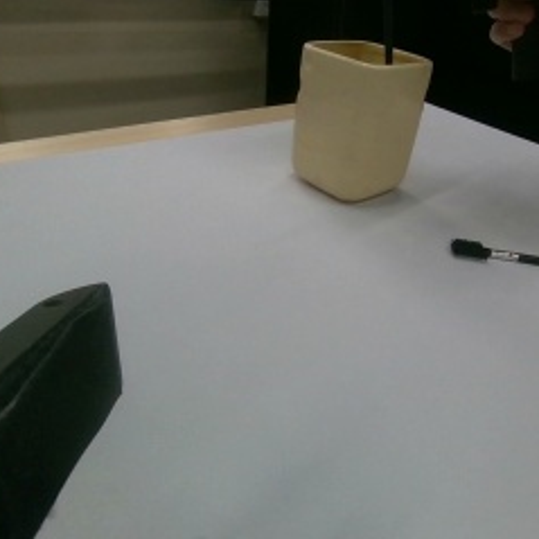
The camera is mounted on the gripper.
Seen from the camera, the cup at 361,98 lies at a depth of 35.2 centimeters.
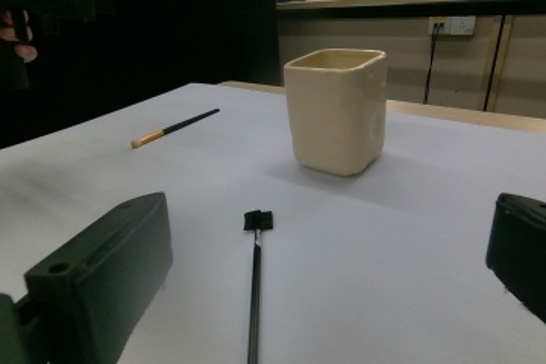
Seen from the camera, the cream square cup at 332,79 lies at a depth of 28.4 centimeters.
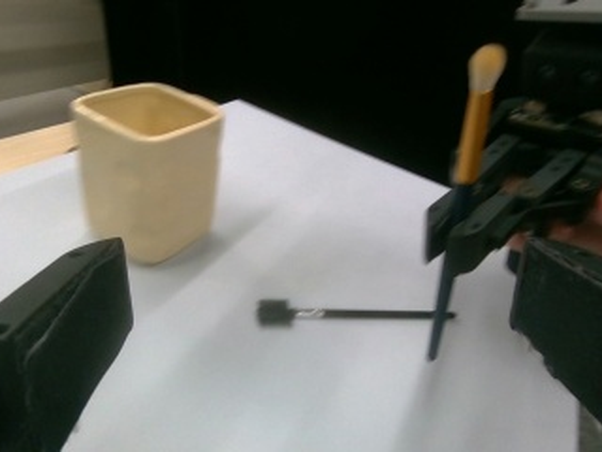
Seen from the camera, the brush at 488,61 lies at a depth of 13.4 centimeters.
